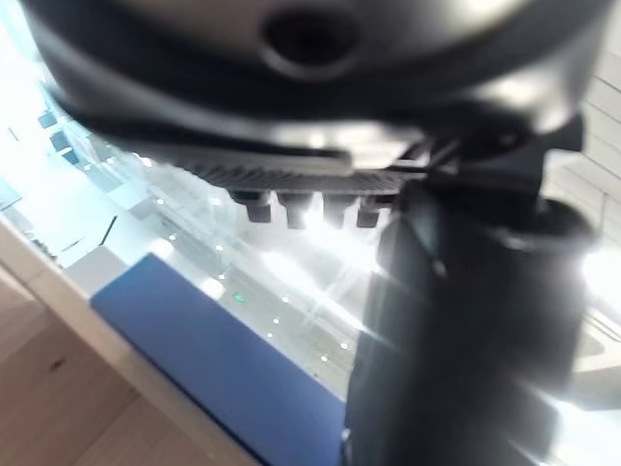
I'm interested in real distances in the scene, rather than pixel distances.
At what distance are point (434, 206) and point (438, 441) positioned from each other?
0.040 m

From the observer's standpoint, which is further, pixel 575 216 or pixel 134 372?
pixel 134 372

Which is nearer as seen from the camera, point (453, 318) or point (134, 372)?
point (453, 318)

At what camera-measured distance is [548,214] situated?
0.157 feet

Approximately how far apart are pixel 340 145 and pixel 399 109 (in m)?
0.012

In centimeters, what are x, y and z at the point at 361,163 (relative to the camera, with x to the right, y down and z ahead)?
(1.0, -1.4, 6.1)

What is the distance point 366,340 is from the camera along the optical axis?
6.4 cm

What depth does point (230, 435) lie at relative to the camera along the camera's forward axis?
158mm

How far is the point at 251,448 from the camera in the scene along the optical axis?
154mm

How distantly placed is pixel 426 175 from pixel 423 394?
41 mm

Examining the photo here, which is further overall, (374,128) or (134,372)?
(134,372)

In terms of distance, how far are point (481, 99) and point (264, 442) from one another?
18.0cm

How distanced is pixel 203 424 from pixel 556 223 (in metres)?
0.190

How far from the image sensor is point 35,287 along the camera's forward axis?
0.193 m

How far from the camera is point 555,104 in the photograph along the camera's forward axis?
0.047m

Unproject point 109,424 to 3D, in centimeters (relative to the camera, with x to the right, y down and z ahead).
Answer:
(-20.5, 19.5, 30.8)

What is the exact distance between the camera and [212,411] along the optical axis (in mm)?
160

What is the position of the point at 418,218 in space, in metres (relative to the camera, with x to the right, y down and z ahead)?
(0.021, -0.003, 0.056)

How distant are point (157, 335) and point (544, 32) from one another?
0.195m

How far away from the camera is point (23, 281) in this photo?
19.4cm

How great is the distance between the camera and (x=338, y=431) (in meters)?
0.167
